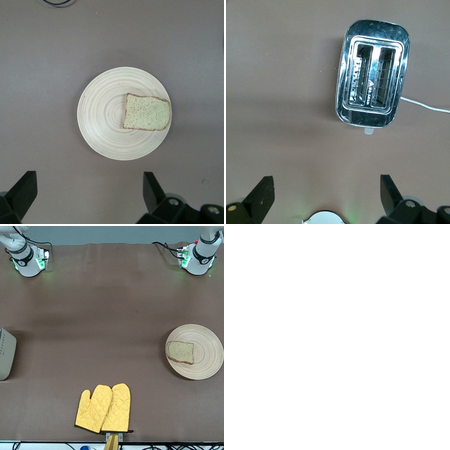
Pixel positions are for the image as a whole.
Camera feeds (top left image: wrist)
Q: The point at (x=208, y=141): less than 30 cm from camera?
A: no
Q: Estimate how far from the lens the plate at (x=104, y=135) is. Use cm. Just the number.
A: 61.5
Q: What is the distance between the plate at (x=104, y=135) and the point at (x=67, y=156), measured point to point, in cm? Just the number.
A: 15.7
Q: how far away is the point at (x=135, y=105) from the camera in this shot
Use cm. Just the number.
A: 59.3
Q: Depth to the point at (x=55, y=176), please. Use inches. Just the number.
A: 25.3
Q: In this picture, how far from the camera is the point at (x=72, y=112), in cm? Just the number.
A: 62.2
